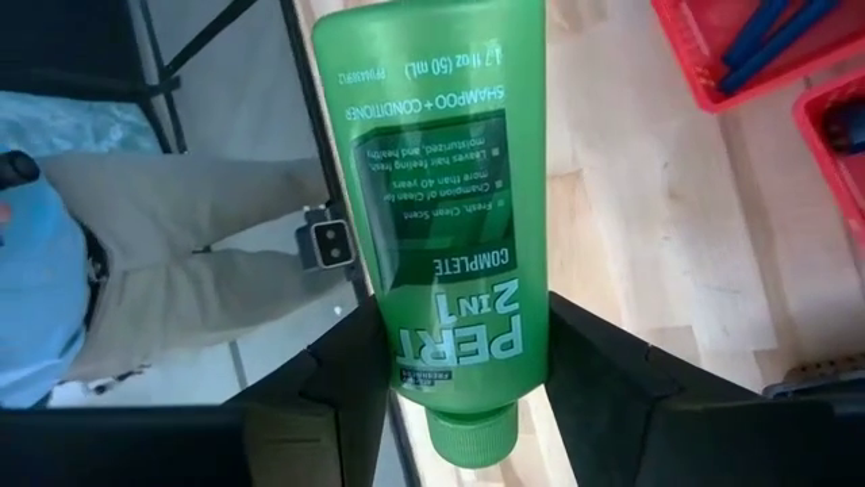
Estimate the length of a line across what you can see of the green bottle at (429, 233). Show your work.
Physical size ~ 3.5 cm
Opposite edges: (358, 235), (543, 232)
Size in the image = sqrt((543 - 358)**2 + (235 - 232)**2) = 185 px
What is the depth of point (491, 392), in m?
0.088
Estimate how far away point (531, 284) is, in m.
0.085
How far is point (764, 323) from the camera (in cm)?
27.3
